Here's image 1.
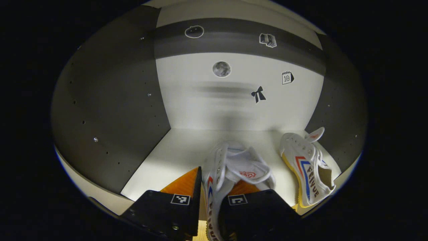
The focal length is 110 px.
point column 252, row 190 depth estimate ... 0.070 m
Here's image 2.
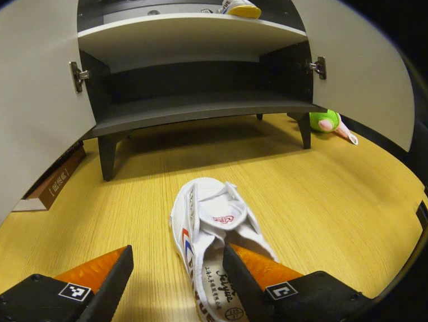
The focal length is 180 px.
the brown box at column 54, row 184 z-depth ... 0.257 m
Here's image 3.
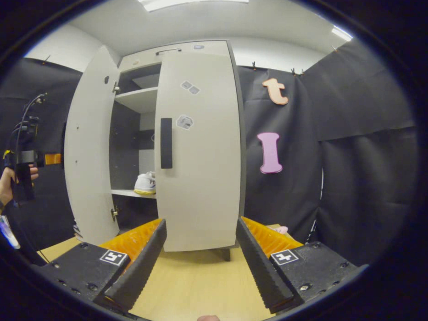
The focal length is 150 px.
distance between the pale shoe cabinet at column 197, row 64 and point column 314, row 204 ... 1.309 m
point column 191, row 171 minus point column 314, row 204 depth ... -0.545 m
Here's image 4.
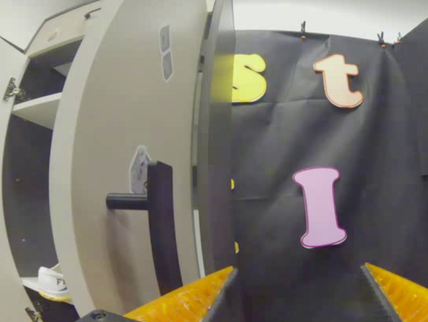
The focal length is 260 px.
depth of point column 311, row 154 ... 0.837 m
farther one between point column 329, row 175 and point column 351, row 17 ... point column 351, row 17
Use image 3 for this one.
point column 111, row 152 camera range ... 0.481 m
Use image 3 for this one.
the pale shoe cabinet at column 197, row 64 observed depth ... 0.416 m
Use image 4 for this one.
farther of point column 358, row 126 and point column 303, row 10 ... point column 303, row 10
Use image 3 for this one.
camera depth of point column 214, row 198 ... 0.423 m
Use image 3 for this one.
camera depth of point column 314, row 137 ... 0.955 m
